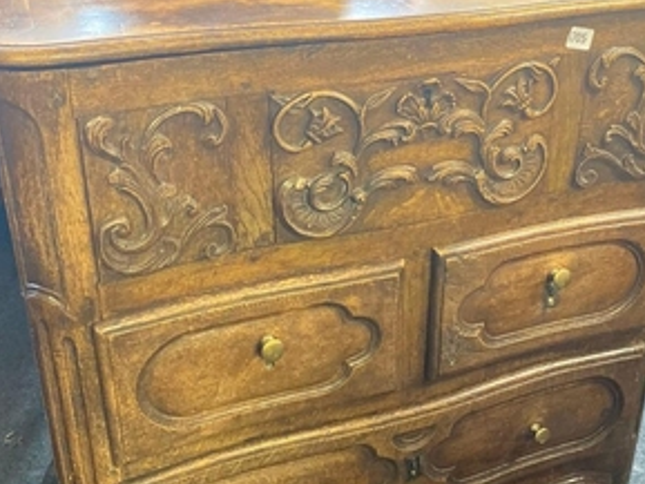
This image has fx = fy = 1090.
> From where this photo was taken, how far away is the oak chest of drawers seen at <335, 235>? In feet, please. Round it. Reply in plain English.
In this image, the depth of the oak chest of drawers seen at <335, 235> is roughly 4 ft.
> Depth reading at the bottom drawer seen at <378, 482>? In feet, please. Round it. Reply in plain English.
Seen from the camera, the bottom drawer seen at <378, 482> lies at a depth of 5 ft.
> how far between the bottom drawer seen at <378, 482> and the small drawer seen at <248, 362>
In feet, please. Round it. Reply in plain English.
A string stretched from the bottom drawer seen at <378, 482> to the small drawer seen at <248, 362> would measure 1 ft.
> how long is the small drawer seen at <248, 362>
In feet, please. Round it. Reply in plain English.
The overall length of the small drawer seen at <248, 362> works out to 1 ft.
